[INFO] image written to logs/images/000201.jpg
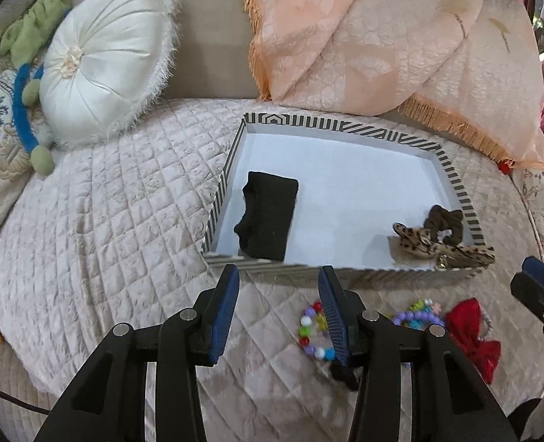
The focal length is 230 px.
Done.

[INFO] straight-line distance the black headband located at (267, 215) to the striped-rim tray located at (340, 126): 200 millimetres
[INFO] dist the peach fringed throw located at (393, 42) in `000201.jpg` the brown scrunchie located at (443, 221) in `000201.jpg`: 310 millimetres
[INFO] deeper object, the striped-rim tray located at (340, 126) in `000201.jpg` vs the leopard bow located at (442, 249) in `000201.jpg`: The striped-rim tray
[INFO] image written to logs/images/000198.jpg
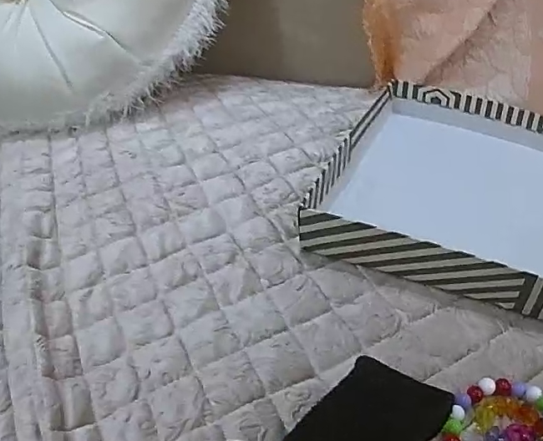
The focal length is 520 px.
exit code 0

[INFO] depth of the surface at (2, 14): 483 millimetres
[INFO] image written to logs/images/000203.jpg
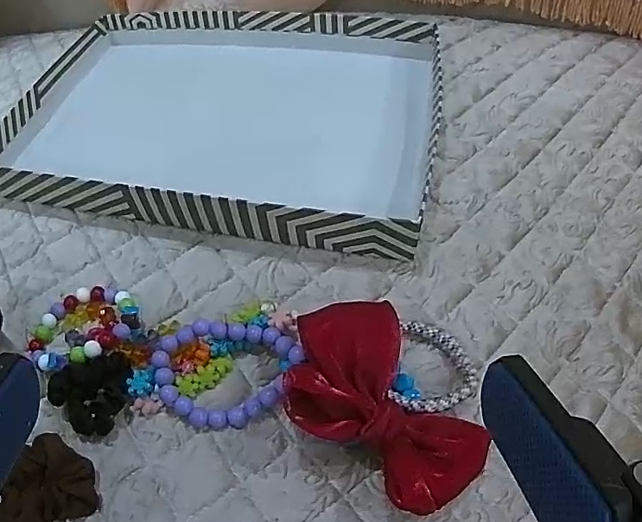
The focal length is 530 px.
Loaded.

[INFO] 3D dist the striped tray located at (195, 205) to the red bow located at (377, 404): 158 millimetres
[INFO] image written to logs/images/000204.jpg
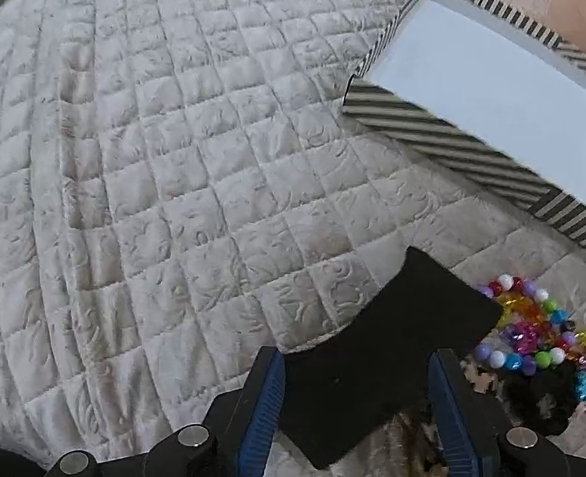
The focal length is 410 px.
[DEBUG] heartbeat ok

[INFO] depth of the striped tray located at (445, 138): 237 millimetres
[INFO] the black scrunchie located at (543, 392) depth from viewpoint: 174 millimetres
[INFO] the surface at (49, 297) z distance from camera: 189 millimetres
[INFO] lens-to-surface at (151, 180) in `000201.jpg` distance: 290 millimetres
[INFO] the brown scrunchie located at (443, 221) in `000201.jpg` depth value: 223 millimetres
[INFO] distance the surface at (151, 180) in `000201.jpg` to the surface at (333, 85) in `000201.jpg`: 345 millimetres
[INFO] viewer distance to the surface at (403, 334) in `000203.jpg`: 280 millimetres
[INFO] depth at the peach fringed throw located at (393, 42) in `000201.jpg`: 268 millimetres
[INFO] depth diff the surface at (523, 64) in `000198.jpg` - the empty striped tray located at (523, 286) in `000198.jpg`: 195 millimetres
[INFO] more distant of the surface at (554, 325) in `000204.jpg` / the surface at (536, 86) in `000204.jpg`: The surface at (536, 86) in `000204.jpg`
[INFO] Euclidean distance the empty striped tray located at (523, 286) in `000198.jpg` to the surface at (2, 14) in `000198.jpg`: 560 millimetres
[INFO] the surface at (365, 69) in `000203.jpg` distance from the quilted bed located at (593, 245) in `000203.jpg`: 237 millimetres
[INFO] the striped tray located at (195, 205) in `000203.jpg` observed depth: 305 millimetres
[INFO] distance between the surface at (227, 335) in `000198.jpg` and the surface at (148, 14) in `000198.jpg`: 339 millimetres
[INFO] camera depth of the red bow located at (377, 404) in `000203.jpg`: 225 millimetres
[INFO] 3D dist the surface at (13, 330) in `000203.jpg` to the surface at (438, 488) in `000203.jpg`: 252 millimetres
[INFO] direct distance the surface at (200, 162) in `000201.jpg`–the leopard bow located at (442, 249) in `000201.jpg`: 331 millimetres
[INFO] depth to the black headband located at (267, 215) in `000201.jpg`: 209 millimetres
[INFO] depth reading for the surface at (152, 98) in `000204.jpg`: 261 millimetres
